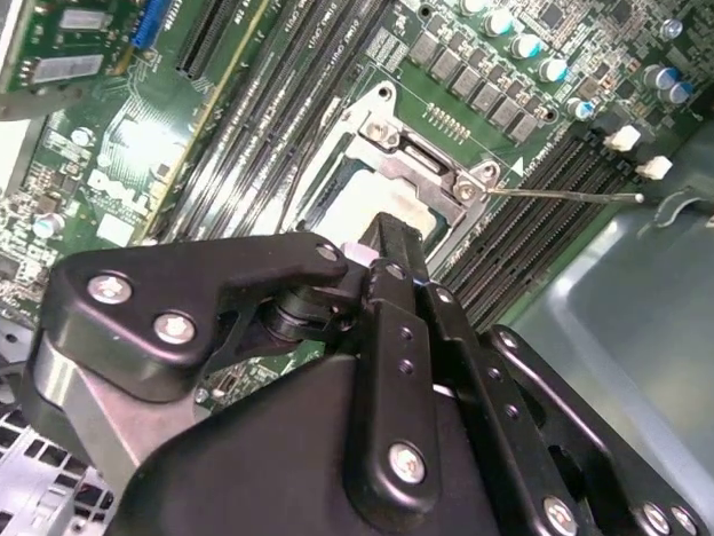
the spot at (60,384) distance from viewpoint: 0.068 m
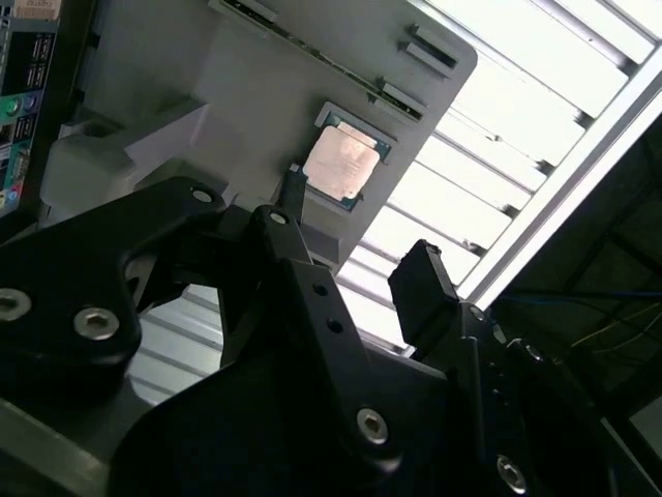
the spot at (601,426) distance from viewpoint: 0.095 m
